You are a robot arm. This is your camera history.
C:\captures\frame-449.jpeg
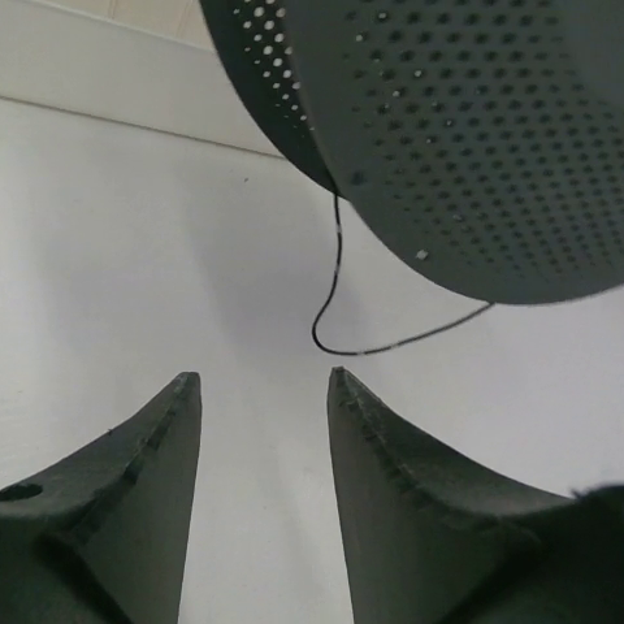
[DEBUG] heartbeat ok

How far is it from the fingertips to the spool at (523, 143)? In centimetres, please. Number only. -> 8.5
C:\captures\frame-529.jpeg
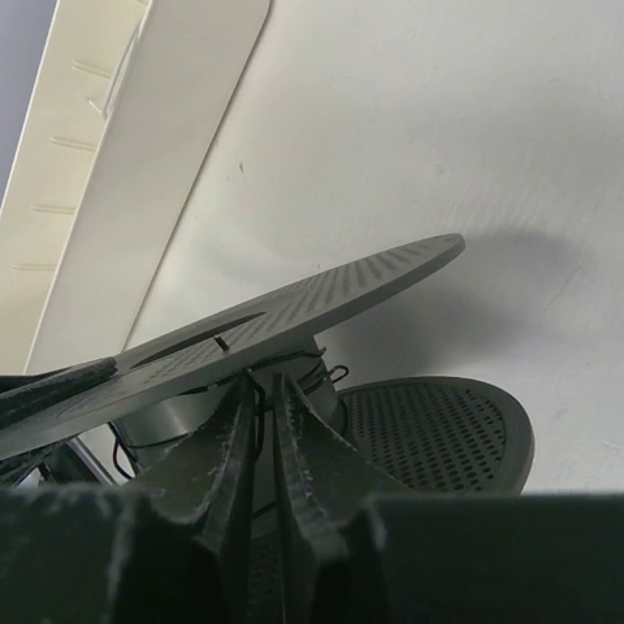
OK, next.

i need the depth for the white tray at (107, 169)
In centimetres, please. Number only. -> 32.9
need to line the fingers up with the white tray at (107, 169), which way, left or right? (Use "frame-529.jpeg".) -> left
